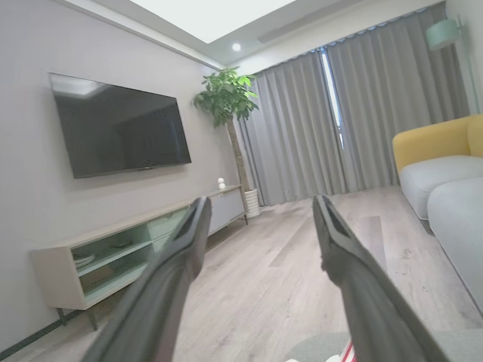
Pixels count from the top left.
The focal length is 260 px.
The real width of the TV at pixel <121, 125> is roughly 0.72 metres.
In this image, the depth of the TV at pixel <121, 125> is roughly 2.08 metres.
